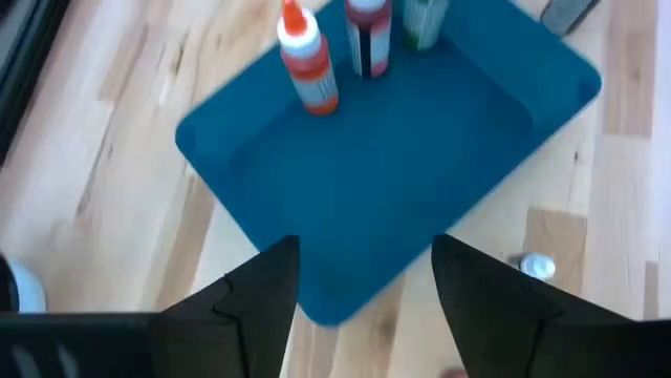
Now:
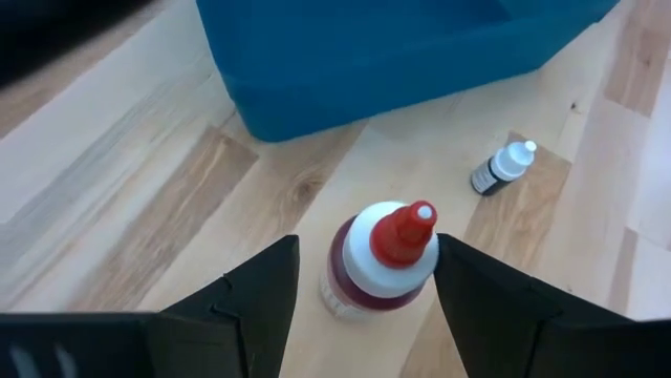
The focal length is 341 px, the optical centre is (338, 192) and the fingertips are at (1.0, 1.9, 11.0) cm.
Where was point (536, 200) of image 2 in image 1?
[565, 266]
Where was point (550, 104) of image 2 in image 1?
[556, 165]
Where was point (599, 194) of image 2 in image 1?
[618, 239]
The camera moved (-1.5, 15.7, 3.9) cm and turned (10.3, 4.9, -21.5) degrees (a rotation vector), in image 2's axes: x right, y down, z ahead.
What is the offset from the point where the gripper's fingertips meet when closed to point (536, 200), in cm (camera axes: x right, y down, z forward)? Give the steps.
In image 1: (565, 266)
Lens distortion: small
Without the rotation = (565, 266) rotated by (-10.3, -4.9, 21.5) degrees = (487, 404)
Shift in y = 404 − 200 = 204 px
Pixels from centre = 404 − 192 = 212 px
Depth = (focal length × move down − pixels from centre × move ahead) ÷ shift = (341 × 15.7 − 212 × 3.9) ÷ 204 = (5353.7 − 826.8) ÷ 204 = 4526.9 ÷ 204 = 22.2 cm
Right of the camera ≈ 13.1 cm
Down from the camera ≈ 0.5 cm
From the fingertips = (right, down, depth) − fingertips = (13.1, 0.5, 22.2) − (1.0, 1.9, 11.0) = (12.1, -1.4, 11.2) cm
Between the fingers? no
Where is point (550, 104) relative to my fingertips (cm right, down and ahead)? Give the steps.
In image 1: (556, 165)
Lens distortion: small
Without the rotation = (556, 165) rotated by (-10.3, -4.9, 21.5) degrees = (506, 299)
Shift in y = 299 − 104 = 195 px
Pixels from centre = 299 − 192 = 107 px
Depth = (focal length × move down − pixels from centre × move ahead) ÷ shift = (341 × 15.7 − 107 × 3.9) ÷ 195 = (5353.7 − 417.3) ÷ 195 = 4936.4 ÷ 195 = 25.3 cm
Right of the camera ≈ 16.0 cm
Down from the camera ≈ -6.6 cm
From the fingertips = (right, down, depth) − fingertips = (16.0, -6.6, 25.3) − (1.0, 1.9, 11.0) = (15.0, -8.5, 14.3) cm
Between the fingers? no
